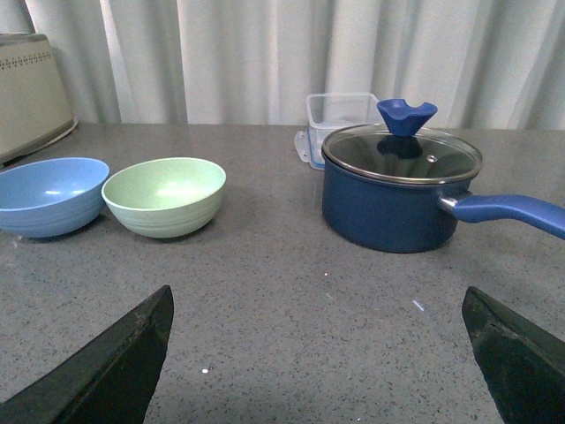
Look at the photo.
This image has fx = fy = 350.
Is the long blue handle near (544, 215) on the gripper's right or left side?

Right for the long blue handle near (544, 215).

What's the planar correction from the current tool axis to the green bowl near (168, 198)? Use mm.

It's 155 mm left and 135 mm down.

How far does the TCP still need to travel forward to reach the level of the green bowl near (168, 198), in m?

Something like 0.32 m.

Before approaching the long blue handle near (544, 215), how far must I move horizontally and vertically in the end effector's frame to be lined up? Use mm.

Go 185 mm right and 59 mm down.

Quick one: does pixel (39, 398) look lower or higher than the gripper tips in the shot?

In the shot, pixel (39, 398) appears lower than the gripper tips.

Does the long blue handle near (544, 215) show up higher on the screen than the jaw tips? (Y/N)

Y.

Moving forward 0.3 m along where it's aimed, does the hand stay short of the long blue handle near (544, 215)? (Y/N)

N

